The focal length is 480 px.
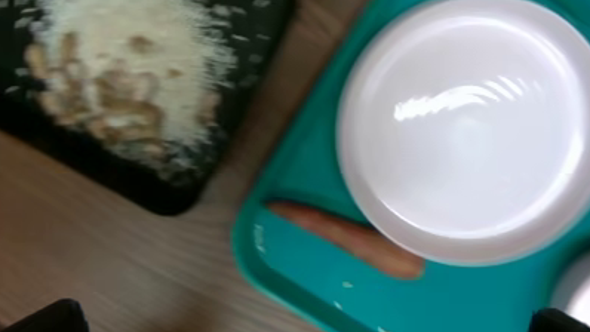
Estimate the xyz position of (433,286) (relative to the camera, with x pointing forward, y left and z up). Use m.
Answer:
(0.371, -0.107, -0.093)

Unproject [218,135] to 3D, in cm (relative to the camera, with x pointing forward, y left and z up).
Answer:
(35.9, 5.6, 2.3)

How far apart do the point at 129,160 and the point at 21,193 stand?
9.4 centimetres

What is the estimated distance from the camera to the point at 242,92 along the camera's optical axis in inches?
13.83

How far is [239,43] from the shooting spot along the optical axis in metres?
0.344

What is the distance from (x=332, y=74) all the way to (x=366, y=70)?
0.024 metres

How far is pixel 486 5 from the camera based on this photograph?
31.3cm

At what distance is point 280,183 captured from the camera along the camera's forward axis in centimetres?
36.2

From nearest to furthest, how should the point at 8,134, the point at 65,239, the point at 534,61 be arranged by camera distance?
the point at 534,61, the point at 8,134, the point at 65,239

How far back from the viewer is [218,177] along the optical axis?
36.7cm

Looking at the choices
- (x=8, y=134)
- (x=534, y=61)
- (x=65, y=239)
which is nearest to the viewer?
(x=534, y=61)

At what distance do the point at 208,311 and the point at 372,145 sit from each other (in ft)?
0.615

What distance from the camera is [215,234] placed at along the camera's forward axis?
1.236 feet

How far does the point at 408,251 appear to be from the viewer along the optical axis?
34.2 cm

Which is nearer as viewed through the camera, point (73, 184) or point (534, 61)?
point (534, 61)

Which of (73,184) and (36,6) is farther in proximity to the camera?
(73,184)

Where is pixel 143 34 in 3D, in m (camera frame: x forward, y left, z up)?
(0.344, 0.108, 0.094)

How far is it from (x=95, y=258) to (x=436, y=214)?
268mm

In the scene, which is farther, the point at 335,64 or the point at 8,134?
the point at 8,134

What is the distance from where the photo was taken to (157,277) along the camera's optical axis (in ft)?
1.271

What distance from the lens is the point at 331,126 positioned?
35.1 centimetres

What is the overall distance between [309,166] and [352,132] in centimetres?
4.4

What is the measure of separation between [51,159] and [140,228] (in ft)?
0.282
